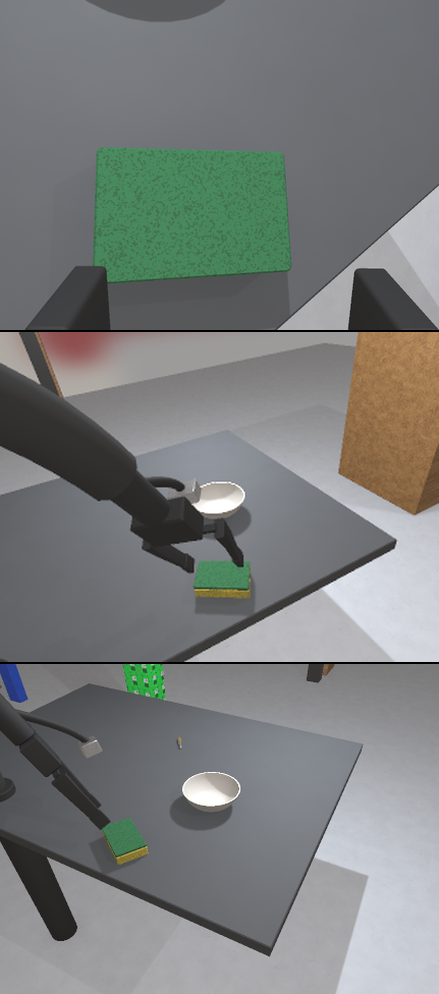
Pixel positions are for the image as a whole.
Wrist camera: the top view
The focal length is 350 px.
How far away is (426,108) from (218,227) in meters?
0.196

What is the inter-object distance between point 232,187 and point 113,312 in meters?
0.092

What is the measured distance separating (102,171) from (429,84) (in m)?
0.252

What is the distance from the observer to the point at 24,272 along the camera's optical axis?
0.183 m

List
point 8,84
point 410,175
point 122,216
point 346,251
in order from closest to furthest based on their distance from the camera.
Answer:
point 122,216, point 8,84, point 346,251, point 410,175

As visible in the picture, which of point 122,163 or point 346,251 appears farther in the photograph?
point 346,251

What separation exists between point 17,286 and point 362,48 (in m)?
0.272

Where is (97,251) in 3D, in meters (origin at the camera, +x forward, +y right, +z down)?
(0.166, -0.057, 0.041)

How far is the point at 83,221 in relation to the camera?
0.194m

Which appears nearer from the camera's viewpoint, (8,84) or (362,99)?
(8,84)

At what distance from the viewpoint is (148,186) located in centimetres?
17.8

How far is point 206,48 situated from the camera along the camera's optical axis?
233 millimetres

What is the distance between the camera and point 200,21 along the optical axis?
0.773ft

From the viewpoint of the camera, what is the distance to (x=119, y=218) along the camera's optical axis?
17.2 centimetres

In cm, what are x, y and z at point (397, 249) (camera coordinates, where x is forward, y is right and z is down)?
(94.0, 47.9, 22.8)

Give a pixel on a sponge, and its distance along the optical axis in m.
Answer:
[189,213], 0.180 m

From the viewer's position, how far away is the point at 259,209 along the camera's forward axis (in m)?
0.190

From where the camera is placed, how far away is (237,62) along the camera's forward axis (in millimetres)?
236
